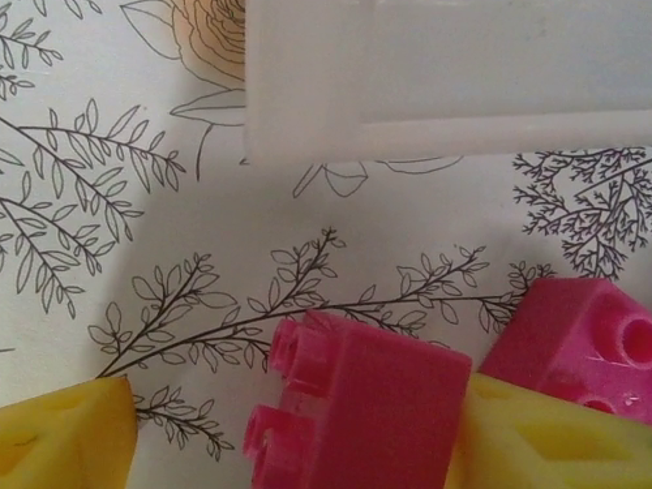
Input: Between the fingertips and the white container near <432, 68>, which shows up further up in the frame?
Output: The white container near <432, 68>
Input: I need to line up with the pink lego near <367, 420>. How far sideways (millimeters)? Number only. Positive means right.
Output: 12
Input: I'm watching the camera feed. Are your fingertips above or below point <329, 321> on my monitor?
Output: Below
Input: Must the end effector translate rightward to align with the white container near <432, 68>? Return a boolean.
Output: True
